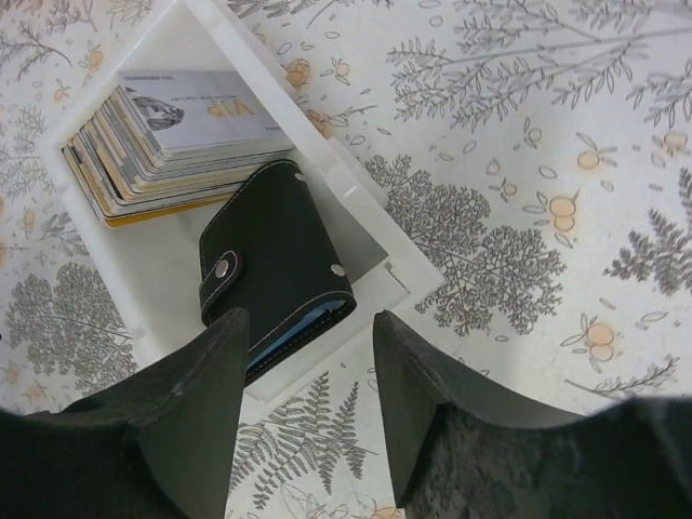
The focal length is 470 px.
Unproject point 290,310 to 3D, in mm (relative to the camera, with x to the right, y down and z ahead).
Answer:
(-24, 22, 196)

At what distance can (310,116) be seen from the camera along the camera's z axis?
271 mm

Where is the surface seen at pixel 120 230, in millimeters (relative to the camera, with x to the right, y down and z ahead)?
(-113, -14, 225)

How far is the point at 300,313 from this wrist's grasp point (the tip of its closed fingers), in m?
0.045

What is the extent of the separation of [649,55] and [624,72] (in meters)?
0.012

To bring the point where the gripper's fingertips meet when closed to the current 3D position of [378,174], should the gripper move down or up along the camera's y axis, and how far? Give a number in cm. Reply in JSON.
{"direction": "up", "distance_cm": 6.6}

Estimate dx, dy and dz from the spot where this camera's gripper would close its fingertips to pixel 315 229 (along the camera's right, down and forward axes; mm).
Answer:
(-3, -34, 70)

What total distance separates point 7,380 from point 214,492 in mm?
326

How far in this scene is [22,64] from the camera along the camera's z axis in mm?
361

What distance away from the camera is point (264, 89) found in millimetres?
191

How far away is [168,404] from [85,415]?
1.3 centimetres

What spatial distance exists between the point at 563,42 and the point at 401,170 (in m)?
0.096

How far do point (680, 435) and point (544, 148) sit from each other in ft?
0.716

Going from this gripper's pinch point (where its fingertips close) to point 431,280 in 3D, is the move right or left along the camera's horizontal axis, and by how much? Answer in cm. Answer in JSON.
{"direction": "right", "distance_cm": 4.9}

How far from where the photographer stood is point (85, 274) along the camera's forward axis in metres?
0.316

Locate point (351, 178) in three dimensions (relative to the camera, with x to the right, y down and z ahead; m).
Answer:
(0.002, -0.030, 0.178)

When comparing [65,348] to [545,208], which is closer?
[545,208]

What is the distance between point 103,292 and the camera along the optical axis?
12.15 inches

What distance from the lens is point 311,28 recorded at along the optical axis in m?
0.277

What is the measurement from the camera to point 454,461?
0.066m

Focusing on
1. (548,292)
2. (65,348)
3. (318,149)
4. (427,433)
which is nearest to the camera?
(427,433)

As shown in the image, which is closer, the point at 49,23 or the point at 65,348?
the point at 65,348

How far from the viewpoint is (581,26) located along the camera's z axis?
230 millimetres

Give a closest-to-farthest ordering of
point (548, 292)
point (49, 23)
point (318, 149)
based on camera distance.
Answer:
point (318, 149) < point (548, 292) < point (49, 23)

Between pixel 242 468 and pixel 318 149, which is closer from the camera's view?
pixel 318 149

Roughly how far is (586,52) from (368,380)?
0.191 metres

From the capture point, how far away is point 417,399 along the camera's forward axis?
89mm
